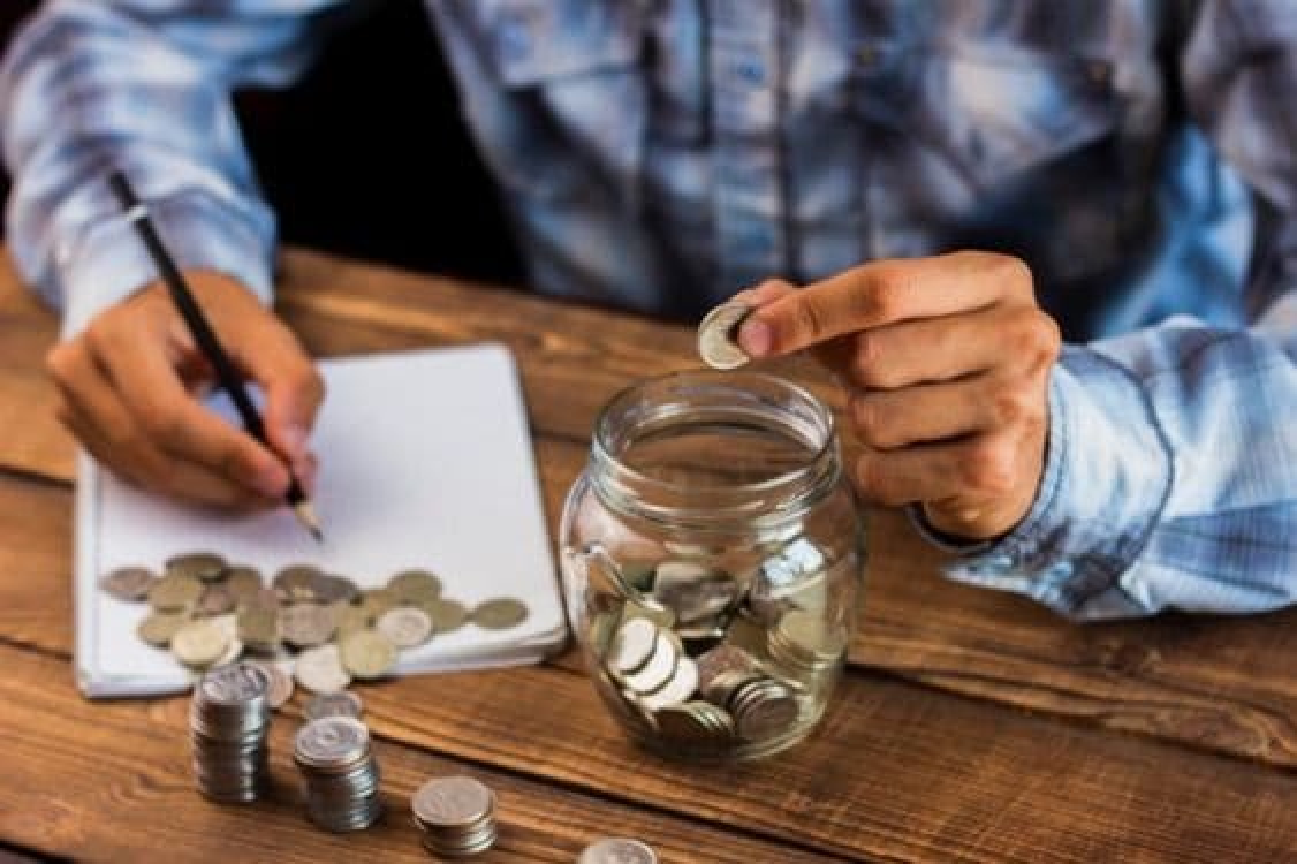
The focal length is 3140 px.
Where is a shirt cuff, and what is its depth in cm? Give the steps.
Location: (1081, 496)
Edge pixels: (1037, 600), (1132, 376)
Size in pixels = √((1132 − 1037)² + (600 − 376)²) = 243 px
Actual size ≈ 7.3 cm
Distance from the camera = focal length × actual size / size in pixels = 3140 × 7.3 / 243 = 94.3 cm
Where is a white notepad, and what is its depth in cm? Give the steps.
Location: (372, 508)
Edge pixels: (77, 590), (533, 466)
Size in pixels = √((533 − 77)² + (590 − 466)²) = 473 px
Actual size ≈ 15.1 cm
Distance from the camera = focal length × actual size / size in pixels = 3140 × 15.1 / 473 = 100.2 cm
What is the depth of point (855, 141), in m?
1.200
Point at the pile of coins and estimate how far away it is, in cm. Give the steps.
Location: (298, 618)
Edge pixels: (104, 590), (519, 623)
Size in pixels = √((519 − 104)² + (623 − 590)²) = 416 px
Actual size ≈ 12.5 cm
Distance from the camera = focal length × actual size / size in pixels = 3140 × 12.5 / 416 = 94.4 cm
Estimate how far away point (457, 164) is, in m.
1.390
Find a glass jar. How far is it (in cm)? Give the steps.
Location: (713, 561)
Edge pixels: (708, 372), (717, 759)
Size in pixels = √((717 − 708)² + (759 − 372)²) = 387 px
Actual size ≈ 10.9 cm
Distance from the camera = focal length × actual size / size in pixels = 3140 × 10.9 / 387 = 88.4 cm
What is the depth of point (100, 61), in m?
1.199
